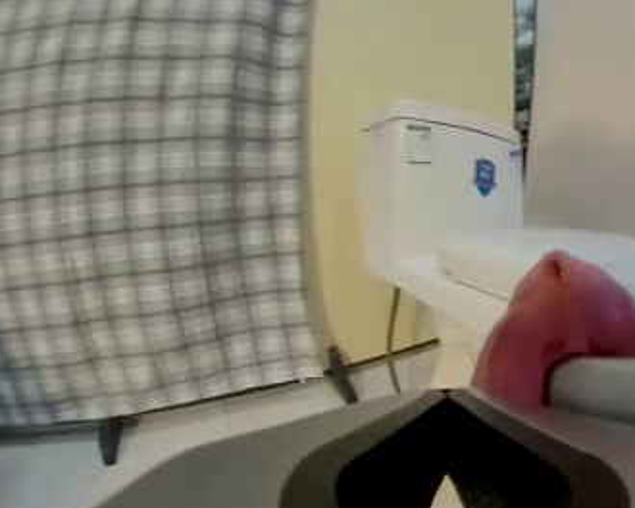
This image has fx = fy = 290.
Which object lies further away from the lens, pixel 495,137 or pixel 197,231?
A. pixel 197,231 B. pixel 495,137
A.
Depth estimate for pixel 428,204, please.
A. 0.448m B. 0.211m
A.
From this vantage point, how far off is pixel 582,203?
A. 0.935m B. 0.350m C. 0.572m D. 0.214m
C.
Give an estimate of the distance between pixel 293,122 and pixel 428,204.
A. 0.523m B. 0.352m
B.
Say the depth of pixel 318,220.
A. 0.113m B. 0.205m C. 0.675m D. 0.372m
C.
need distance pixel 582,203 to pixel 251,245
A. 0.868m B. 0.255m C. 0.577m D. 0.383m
A.
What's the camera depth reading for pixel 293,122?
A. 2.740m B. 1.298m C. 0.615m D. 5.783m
C.
